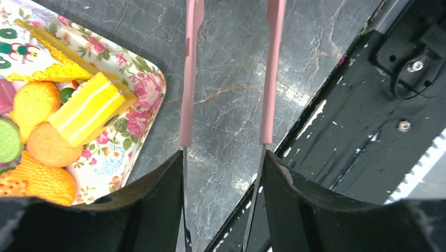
Estimate, in the real 3D scene, the distance from the grey table at column 231, row 105 to the flowered tray at column 144, row 88. -> Approximately 3.3 in
Let me know the depth of the flowered tray at column 144, row 88. -> Approximately 8.5 in
What's the distance from my viewpoint to the grey table at column 231, row 105? -> Approximately 8.6 in
Distance from point column 210, row 148 to point column 276, row 187? -> Approximately 5.0 in
How far does point column 260, row 204 sit from point column 259, row 199? -> Approximately 0.2 in
